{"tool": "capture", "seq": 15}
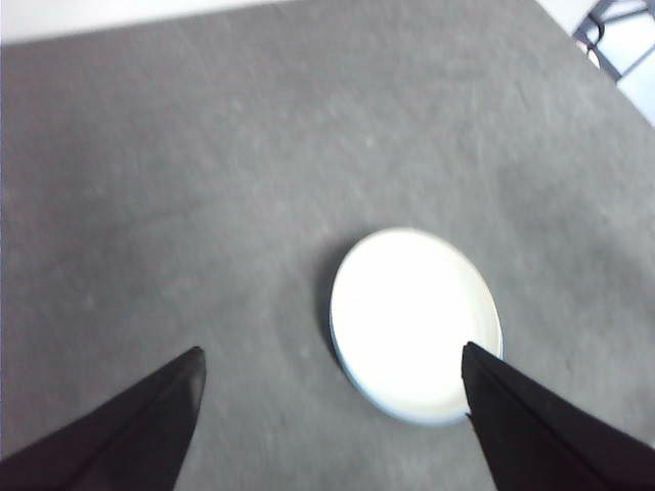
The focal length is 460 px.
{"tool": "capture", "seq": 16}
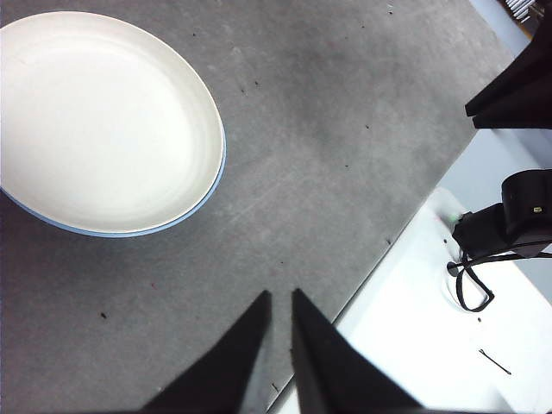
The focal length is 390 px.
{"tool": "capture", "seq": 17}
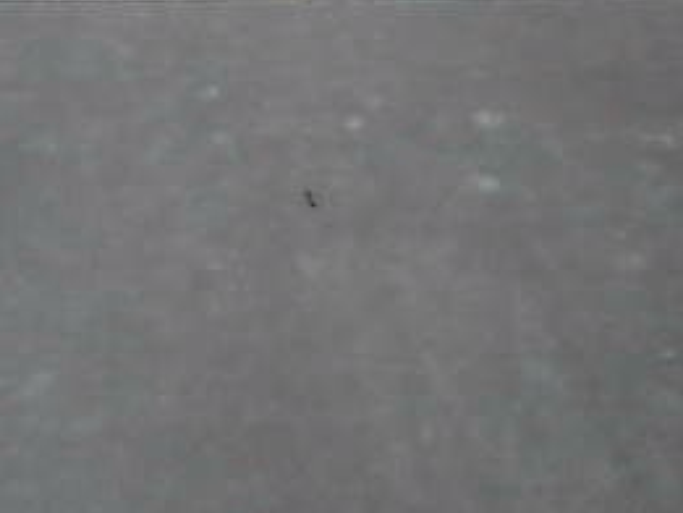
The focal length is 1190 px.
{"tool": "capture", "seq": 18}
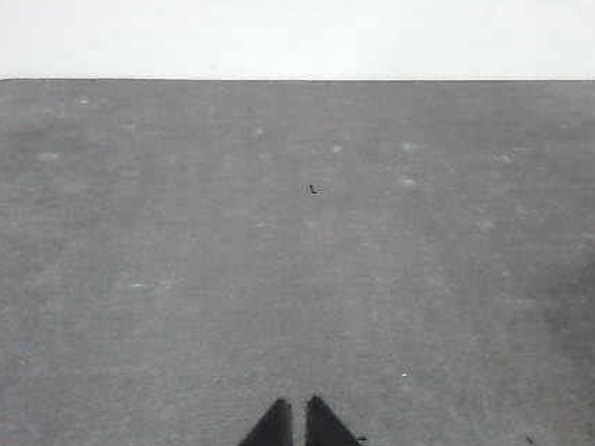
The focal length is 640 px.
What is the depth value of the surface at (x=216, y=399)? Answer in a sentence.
As far as I can tell, the surface at (x=216, y=399) is 28.8 centimetres from the camera.
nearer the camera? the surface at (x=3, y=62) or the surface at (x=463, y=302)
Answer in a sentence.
The surface at (x=3, y=62) and the surface at (x=463, y=302) differ in depth, and the closer of them is the surface at (x=463, y=302).
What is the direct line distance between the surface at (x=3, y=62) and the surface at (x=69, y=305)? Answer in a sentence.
Measured point to point, the surface at (x=3, y=62) and the surface at (x=69, y=305) are 43.8 centimetres apart.
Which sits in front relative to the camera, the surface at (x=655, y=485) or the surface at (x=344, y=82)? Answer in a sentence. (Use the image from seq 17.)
Of the two, the surface at (x=655, y=485) and the surface at (x=344, y=82), the one nearest the camera is the surface at (x=655, y=485).
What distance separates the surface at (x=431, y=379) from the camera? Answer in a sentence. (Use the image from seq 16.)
Measured from the camera, the surface at (x=431, y=379) is 43.3 centimetres away.
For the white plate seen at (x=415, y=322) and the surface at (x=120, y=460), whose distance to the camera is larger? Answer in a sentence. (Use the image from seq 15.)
Comparing the white plate seen at (x=415, y=322) with the surface at (x=120, y=460), the object at greater depth is the white plate seen at (x=415, y=322).
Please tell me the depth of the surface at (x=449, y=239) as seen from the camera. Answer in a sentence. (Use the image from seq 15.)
As far as I can tell, the surface at (x=449, y=239) is 59.6 centimetres from the camera.
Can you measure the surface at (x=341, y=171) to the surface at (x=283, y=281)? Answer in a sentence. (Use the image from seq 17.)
Taking depth into account, the surface at (x=341, y=171) and the surface at (x=283, y=281) are 9.8 centimetres apart.
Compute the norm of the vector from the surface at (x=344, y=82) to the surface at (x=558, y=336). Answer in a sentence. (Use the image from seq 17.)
The actual distance between the surface at (x=344, y=82) and the surface at (x=558, y=336) is close to 24.4 centimetres.
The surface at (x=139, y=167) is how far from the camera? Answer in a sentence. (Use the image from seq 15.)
The photo places the surface at (x=139, y=167) at a depth of 51.3 centimetres.
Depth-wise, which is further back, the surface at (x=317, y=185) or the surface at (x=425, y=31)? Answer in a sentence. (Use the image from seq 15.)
Measured from the camera, the farther of the surface at (x=317, y=185) and the surface at (x=425, y=31) is the surface at (x=425, y=31).
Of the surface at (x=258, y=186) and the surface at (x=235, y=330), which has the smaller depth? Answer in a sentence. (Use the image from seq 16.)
Measured from the camera, the closer of the surface at (x=258, y=186) and the surface at (x=235, y=330) is the surface at (x=235, y=330).
